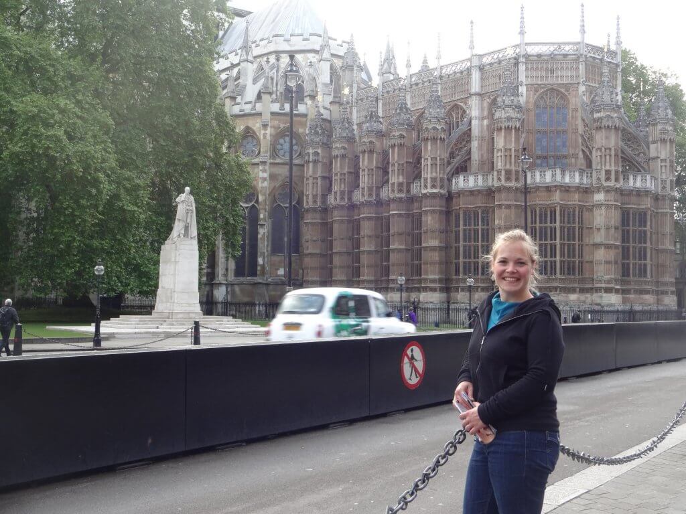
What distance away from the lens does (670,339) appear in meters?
20.3

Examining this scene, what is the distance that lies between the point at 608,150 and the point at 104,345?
95.0 feet

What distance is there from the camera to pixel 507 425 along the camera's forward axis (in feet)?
11.6

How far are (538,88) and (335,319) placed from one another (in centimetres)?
3166

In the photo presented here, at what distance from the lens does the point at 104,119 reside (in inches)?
1051

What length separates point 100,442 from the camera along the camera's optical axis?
6.99 metres

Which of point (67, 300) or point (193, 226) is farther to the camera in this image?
point (67, 300)

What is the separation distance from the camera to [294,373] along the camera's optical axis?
355 inches

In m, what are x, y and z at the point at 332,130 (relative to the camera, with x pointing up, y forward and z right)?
(8.97, 54.19, -0.73)

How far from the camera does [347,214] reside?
49938mm

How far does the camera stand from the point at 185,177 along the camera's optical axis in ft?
103

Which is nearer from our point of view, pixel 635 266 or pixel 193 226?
pixel 193 226

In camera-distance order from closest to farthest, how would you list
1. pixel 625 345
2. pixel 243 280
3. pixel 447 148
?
pixel 625 345
pixel 447 148
pixel 243 280

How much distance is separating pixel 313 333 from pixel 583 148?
31.8m

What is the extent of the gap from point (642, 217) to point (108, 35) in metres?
28.5

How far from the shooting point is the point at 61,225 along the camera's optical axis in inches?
1015

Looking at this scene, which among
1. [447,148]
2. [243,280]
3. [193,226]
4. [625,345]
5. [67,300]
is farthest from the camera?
[243,280]

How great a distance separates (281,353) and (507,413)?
18.3ft

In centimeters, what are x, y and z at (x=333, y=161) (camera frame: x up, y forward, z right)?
(637, 5119, -65)

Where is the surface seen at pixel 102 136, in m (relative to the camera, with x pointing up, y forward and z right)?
(4.15, 26.34, -8.25)

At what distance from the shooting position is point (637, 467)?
278 inches

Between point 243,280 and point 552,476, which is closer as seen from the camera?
point 552,476

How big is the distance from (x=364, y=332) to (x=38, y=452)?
10.7 m
